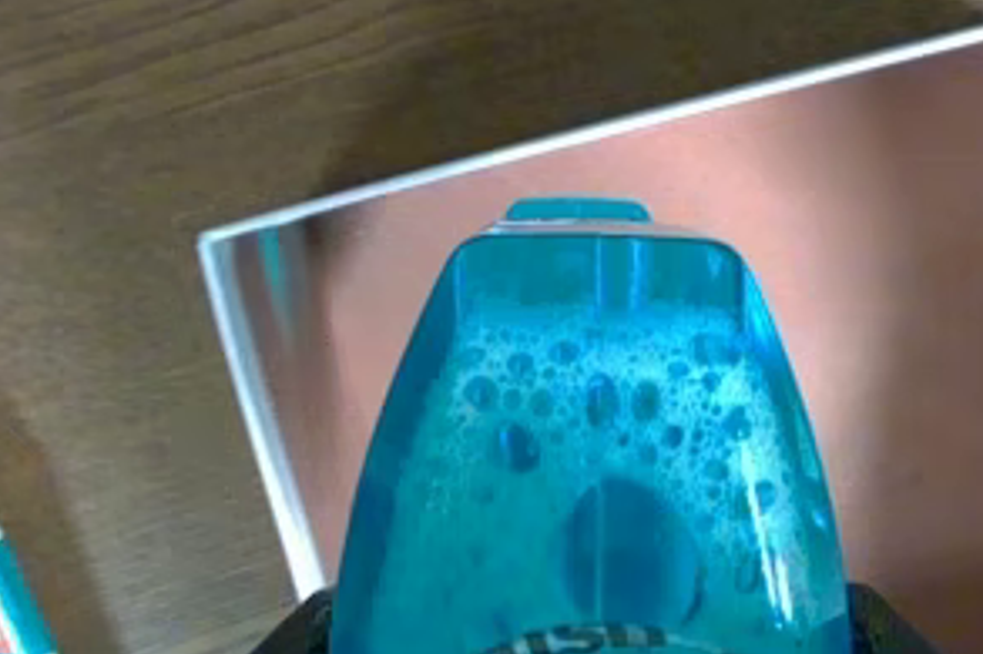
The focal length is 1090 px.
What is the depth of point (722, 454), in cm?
7.4
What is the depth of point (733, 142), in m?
0.281
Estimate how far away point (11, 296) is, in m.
0.268
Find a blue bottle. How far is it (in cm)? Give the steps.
Pixel: (588, 491)
Edges: (360, 491), (819, 463)
Size in pixels = sqrt((819 - 360)^2 + (491 - 463)^2) = 460 px
Physical size: about 3.2 cm
Depth = focal length * physical size / size in pixels = 1090 * 3.2 / 460 = 7.6 cm
